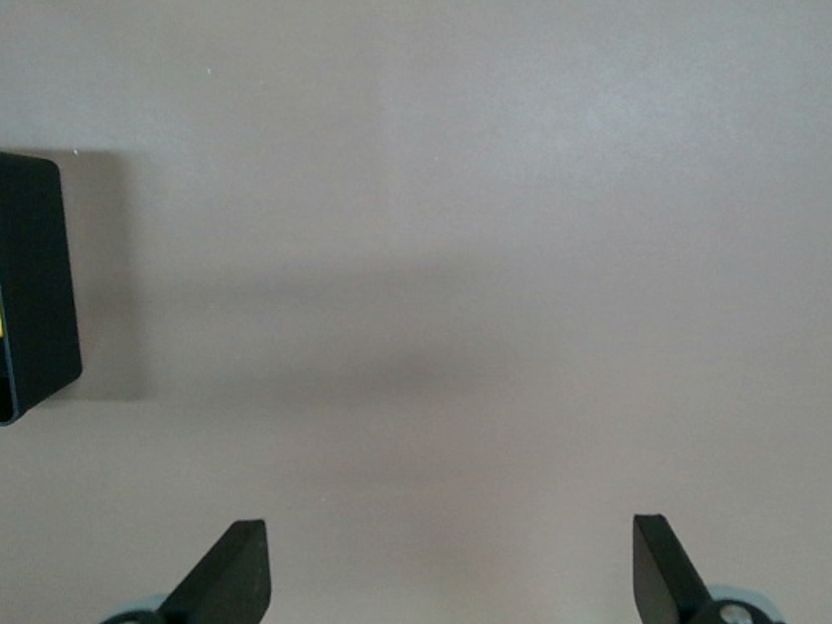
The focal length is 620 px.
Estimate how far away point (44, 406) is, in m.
0.65
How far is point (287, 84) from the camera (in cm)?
58.5
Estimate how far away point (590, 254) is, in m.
0.61
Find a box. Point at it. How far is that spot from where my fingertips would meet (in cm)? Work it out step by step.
Where the fingertips would meet: at (452, 528), depth ≈ 16.4 cm
Box: at (28, 284), depth ≈ 54.3 cm
Ahead = object depth - fingertip depth = 54.3 - 16.4 = 37.9 cm
Right of the fingertips ≈ -40.0 cm
Down from the fingertips ≈ -7.5 cm
Distance = sqrt(ahead^2 + right^2 + down^2) = sqrt(37.9^2 + (-40.0)^2 + (-7.5)^2) = 55.6 cm
